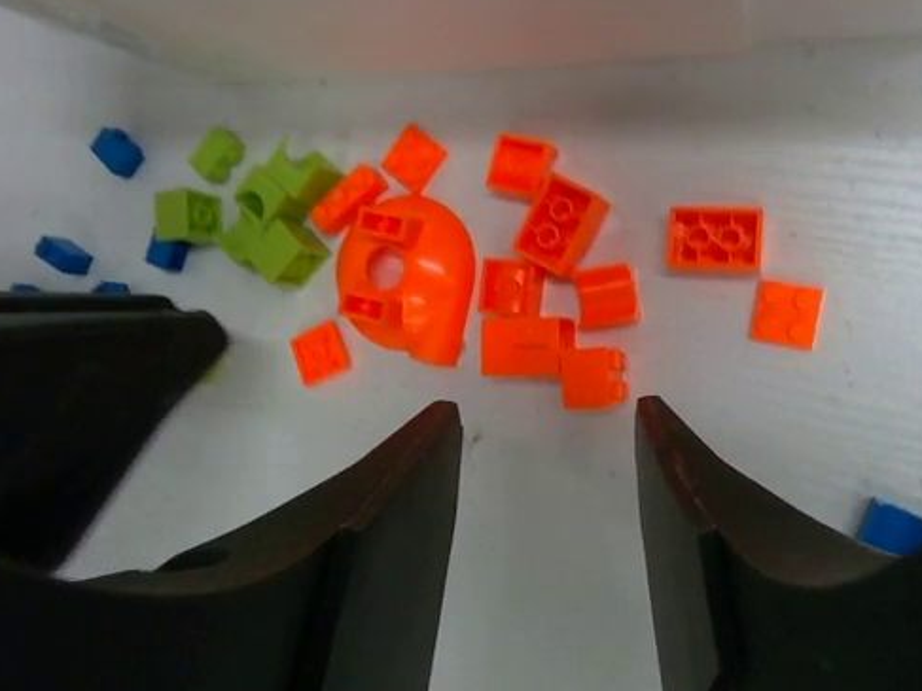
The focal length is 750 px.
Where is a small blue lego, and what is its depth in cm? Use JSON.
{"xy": [63, 254], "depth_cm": 25.6}
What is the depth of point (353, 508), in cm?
9.0
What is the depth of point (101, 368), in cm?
17.7
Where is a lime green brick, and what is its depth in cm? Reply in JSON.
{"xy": [188, 212], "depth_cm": 23.6}
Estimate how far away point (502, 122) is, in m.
0.221
